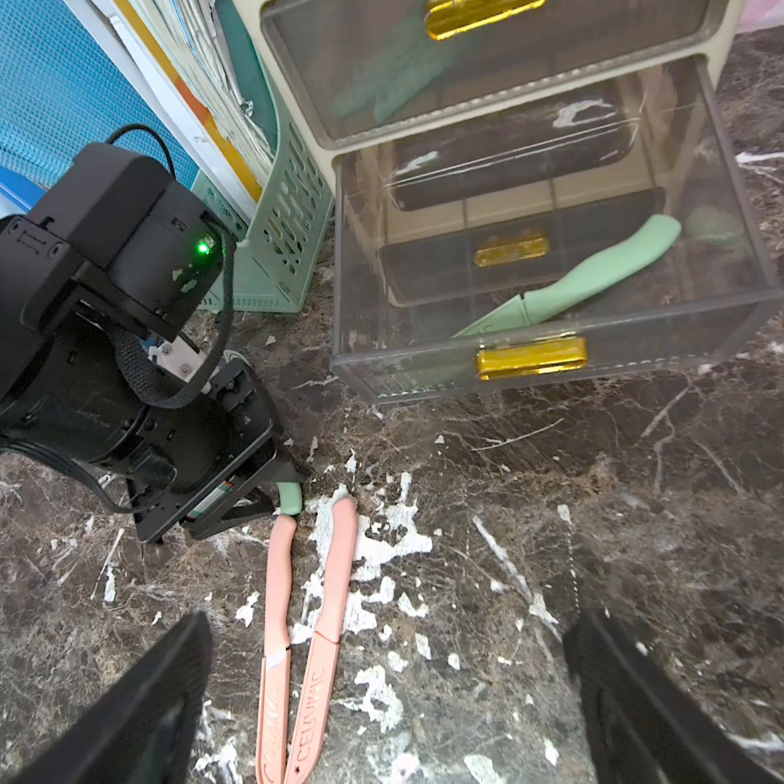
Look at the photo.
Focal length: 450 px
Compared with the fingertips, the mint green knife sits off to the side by 131 mm right.
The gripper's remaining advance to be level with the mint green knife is 188 mm.
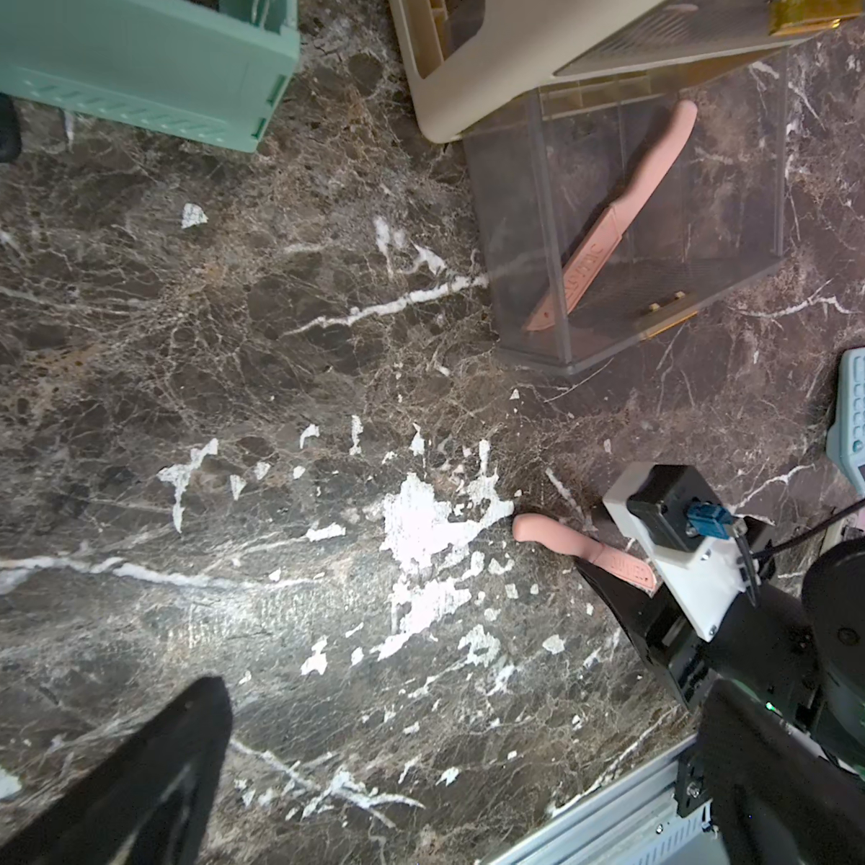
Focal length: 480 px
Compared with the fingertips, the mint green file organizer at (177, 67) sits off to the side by 84 mm left.
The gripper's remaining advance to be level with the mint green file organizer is 111 mm.
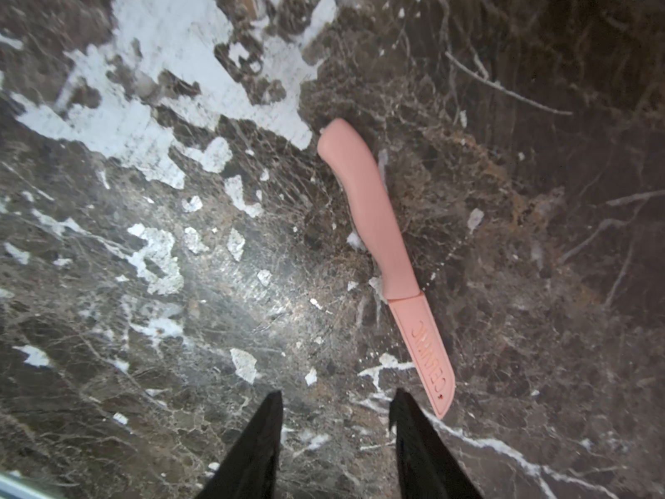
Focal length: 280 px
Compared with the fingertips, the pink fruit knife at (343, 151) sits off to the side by 2 mm right.
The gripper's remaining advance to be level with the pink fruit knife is 64 mm.
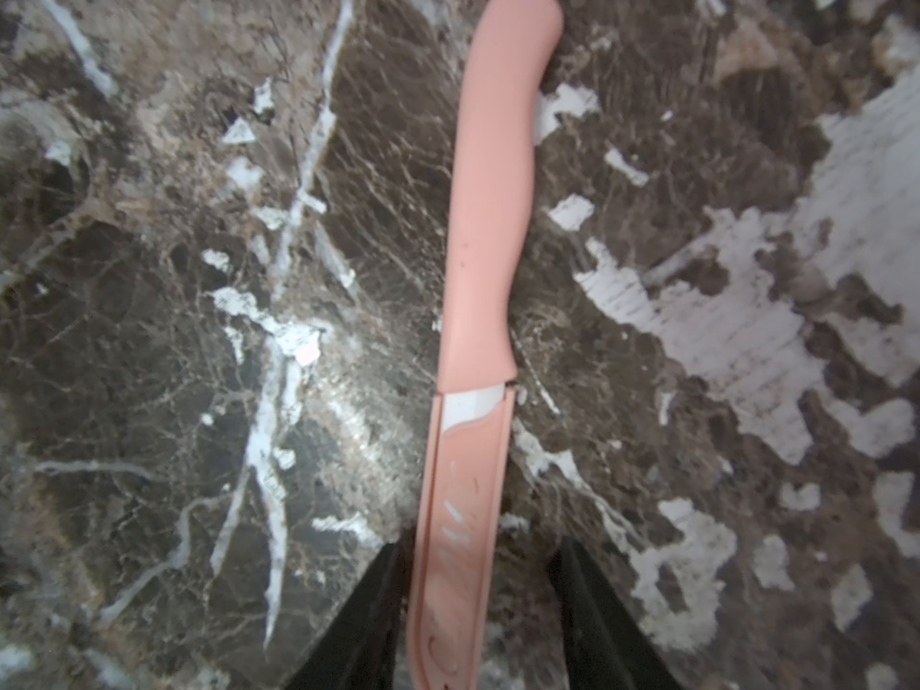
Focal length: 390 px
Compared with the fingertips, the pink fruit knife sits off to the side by 8 mm right.
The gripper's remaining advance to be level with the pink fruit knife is 43 mm.
